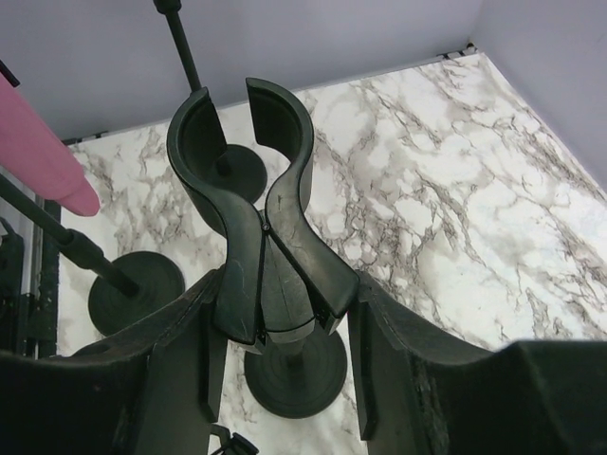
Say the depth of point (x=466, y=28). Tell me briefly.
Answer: About 65.1 centimetres.
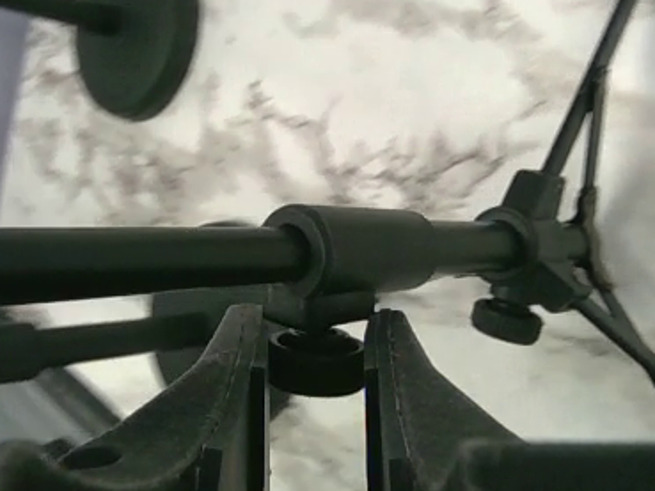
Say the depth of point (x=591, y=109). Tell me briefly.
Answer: About 23.2 centimetres.
